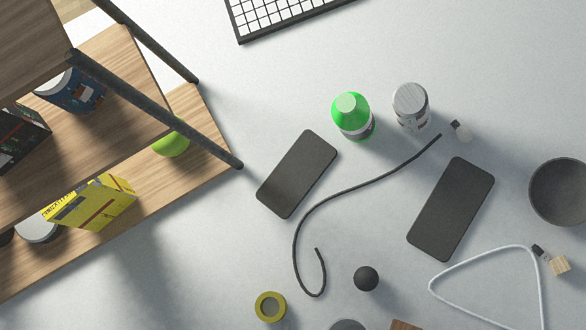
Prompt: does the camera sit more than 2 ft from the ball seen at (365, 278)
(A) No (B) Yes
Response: (B)

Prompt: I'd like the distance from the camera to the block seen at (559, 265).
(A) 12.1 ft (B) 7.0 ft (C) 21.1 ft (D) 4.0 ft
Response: (D)

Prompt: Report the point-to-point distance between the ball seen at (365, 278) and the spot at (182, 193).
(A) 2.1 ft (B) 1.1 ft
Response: (B)

